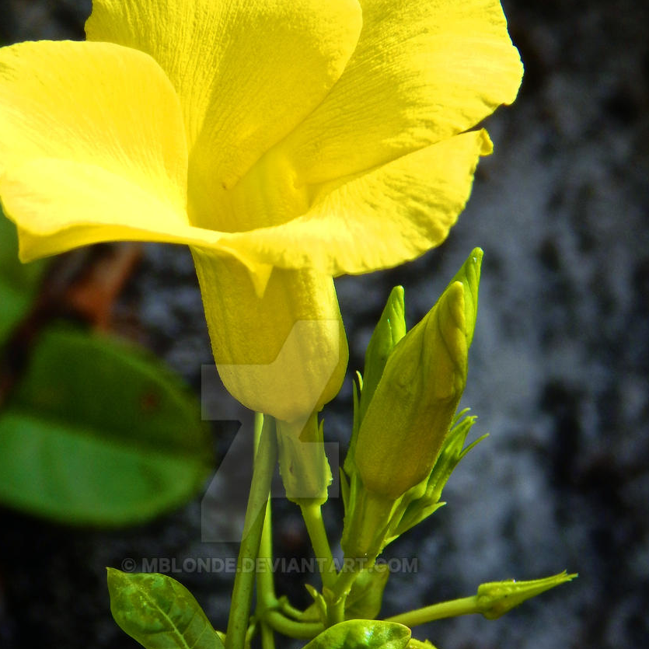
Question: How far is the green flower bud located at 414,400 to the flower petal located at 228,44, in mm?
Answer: 43 millimeters

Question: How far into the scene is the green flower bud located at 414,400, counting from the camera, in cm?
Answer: 14.9 centimeters

